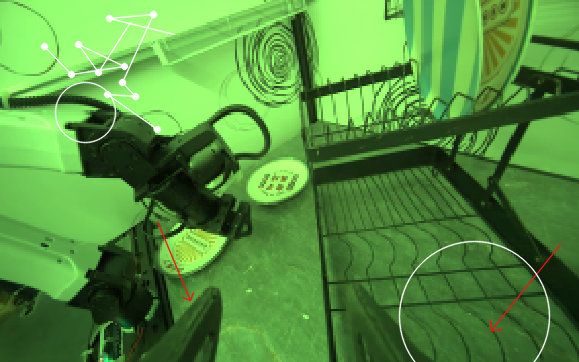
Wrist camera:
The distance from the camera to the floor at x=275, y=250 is 0.44 m.
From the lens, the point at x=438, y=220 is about 0.36 m away.
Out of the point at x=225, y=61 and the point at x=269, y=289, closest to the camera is the point at x=269, y=289.
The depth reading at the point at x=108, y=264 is 0.33 m.
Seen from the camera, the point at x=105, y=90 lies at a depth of 0.49 m.
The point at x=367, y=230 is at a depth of 0.40 m.
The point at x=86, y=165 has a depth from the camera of 0.23 m.
